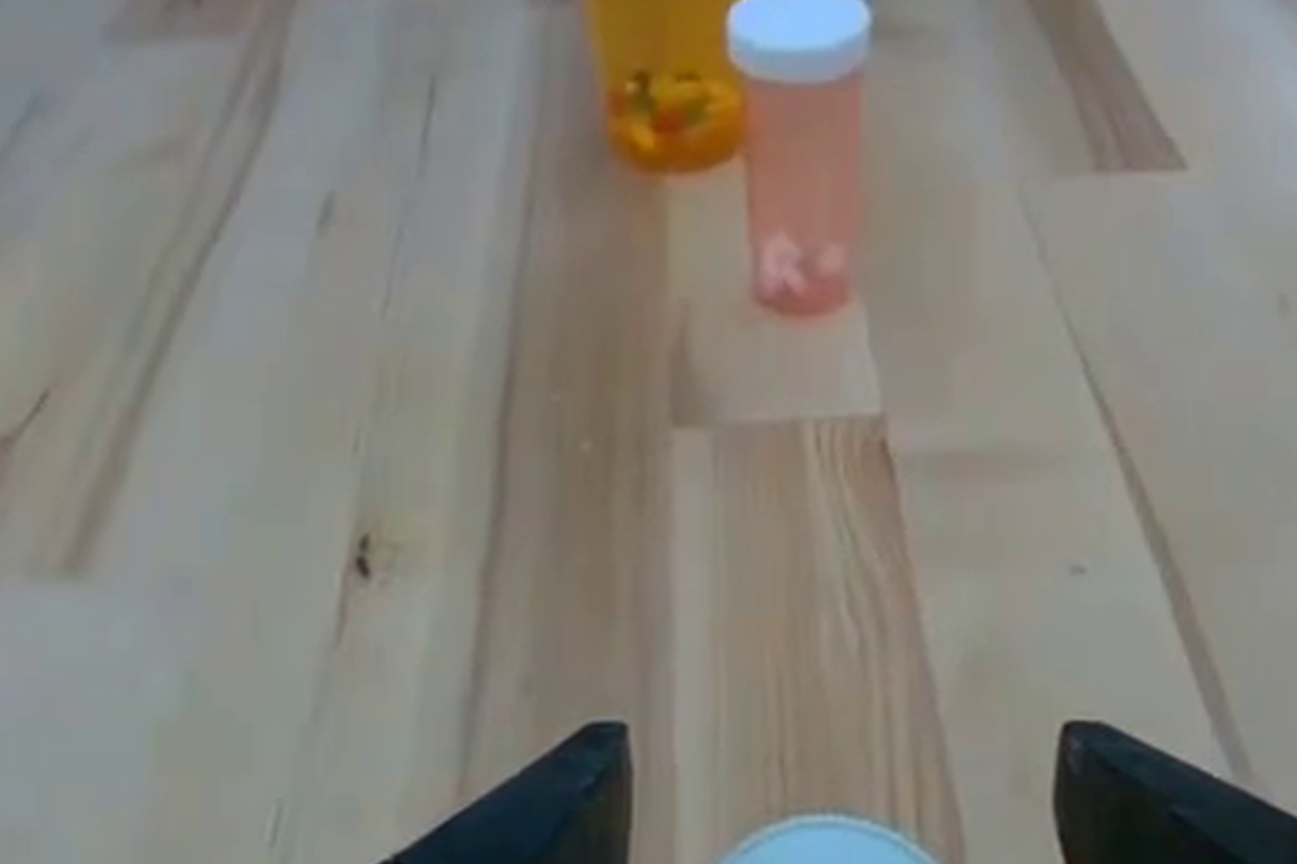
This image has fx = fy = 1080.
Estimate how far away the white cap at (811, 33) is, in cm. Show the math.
Physical size: about 2.5 cm
Opposite edges: (728, 33), (868, 33)
Size in the image = 868 - 728 = 140 px
Distance = focal length * physical size / size in the image = 1080 * 2.5 / 140 = 19.3 cm
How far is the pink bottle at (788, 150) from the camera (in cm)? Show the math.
Physical size: about 2.2 cm
Opposite edges: (745, 150), (858, 150)
Size in the image = 858 - 745 = 113 px
Distance = focal length * physical size / size in the image = 1080 * 2.2 / 113 = 21.0 cm
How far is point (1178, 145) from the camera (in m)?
0.275
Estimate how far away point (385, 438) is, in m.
0.223
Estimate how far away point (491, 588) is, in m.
0.198
